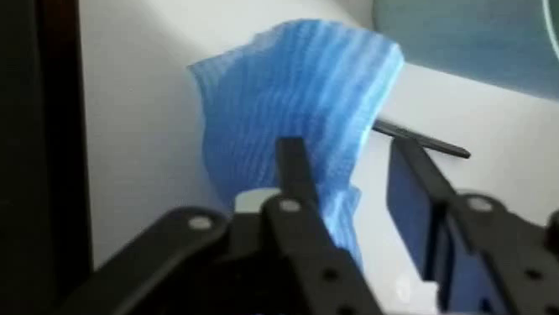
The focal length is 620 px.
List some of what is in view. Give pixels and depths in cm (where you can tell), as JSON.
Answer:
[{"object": "counter", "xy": [142, 139], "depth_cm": 27.4}, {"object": "blue cloth", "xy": [286, 91]}]

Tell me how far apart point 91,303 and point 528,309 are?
0.065m

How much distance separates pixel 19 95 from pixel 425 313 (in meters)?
0.240

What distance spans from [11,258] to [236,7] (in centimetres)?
14.3

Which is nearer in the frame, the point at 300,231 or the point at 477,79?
the point at 300,231

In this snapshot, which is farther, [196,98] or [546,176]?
[546,176]

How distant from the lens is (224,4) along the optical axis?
27.6 cm

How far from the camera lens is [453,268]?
5.17 inches

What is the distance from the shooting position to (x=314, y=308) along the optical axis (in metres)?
0.091

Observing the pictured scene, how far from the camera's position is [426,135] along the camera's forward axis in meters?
0.326

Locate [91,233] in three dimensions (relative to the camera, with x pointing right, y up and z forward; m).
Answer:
(-0.084, -0.034, 0.274)

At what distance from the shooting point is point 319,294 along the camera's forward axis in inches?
3.72

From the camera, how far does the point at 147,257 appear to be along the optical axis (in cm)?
10.9

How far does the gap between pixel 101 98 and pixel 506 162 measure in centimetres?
21.9

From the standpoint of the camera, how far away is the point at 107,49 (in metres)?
0.262

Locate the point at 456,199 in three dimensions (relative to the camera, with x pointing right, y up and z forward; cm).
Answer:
(3.8, -0.9, 13.6)

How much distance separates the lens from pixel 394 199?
175mm

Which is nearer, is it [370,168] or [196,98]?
[196,98]
